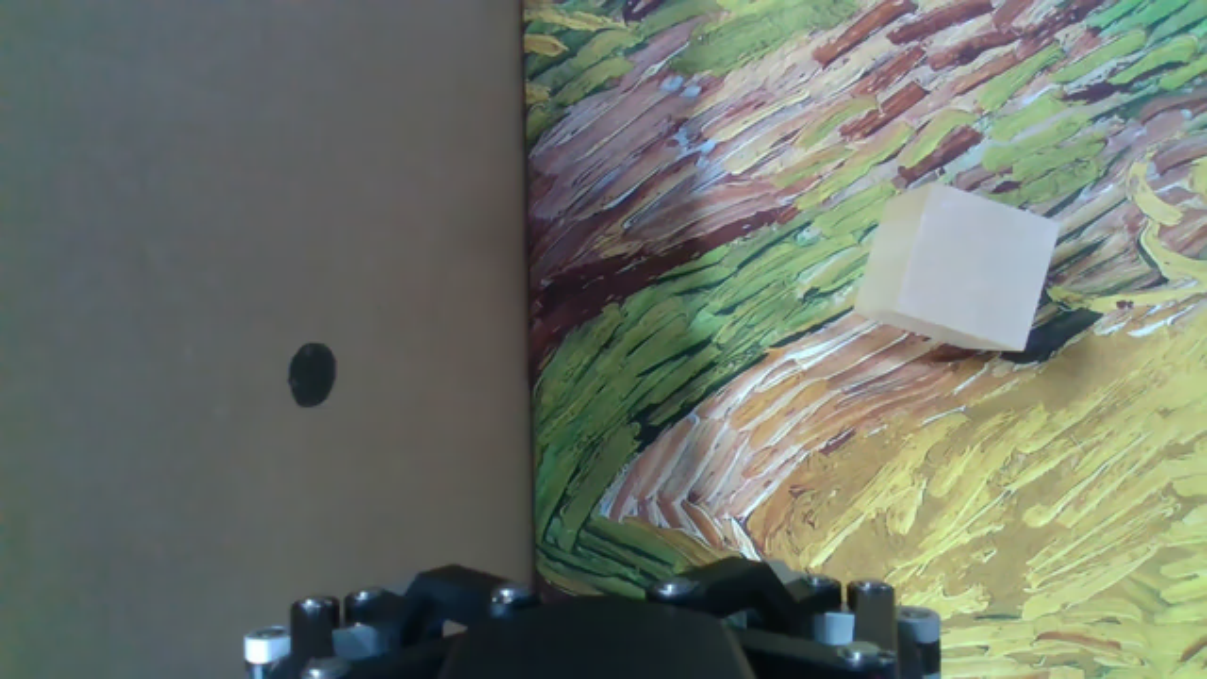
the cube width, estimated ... 7.8 centimeters
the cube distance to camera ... 36.8 centimeters
